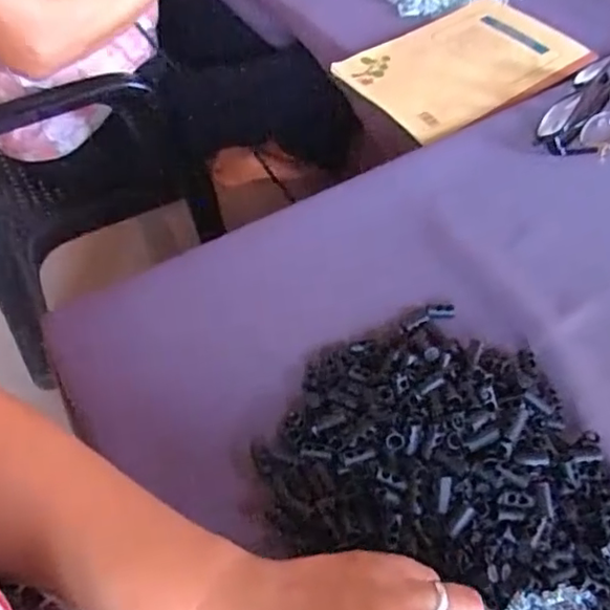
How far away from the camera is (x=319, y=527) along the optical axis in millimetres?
321

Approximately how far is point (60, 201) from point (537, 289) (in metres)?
0.679

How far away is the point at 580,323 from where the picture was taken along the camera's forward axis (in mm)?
407

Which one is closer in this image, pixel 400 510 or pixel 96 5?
pixel 400 510

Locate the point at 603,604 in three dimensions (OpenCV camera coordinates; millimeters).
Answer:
(144, 145, 296)

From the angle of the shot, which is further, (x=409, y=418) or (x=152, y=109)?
(x=152, y=109)

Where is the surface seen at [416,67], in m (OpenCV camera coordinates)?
(0.107, -0.227, 0.596)

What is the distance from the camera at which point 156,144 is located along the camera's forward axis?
34.16 inches

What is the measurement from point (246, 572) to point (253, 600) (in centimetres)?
1.6

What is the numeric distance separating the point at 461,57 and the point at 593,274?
283 millimetres

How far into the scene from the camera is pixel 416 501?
0.316 meters

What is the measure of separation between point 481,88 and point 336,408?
0.378m

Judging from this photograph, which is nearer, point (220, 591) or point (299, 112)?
point (220, 591)

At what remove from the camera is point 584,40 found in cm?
64.0

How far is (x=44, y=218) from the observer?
872 mm

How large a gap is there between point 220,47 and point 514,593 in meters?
0.783

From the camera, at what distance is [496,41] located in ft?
2.027

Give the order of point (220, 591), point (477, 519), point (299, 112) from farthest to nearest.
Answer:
point (299, 112), point (477, 519), point (220, 591)

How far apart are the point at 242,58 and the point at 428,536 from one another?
0.747 m

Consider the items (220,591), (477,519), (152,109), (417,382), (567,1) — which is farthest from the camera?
(152,109)

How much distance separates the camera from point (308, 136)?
0.971 meters

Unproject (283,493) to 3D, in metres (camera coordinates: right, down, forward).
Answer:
(-0.012, 0.103, 0.338)

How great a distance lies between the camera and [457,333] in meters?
0.391
